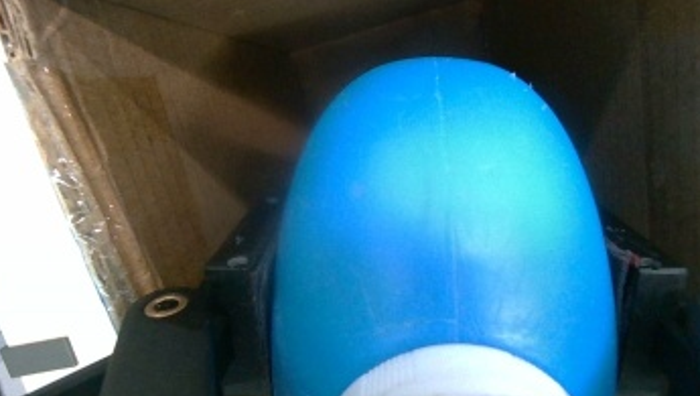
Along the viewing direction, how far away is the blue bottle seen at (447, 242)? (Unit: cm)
~7 centimeters
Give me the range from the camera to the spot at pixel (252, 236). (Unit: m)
~0.08 meters
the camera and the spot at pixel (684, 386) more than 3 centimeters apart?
Yes
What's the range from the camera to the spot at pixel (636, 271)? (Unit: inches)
~3 inches
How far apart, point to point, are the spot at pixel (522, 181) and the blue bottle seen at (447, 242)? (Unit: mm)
~17 millimeters
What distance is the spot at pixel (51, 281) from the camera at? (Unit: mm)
~283 millimeters
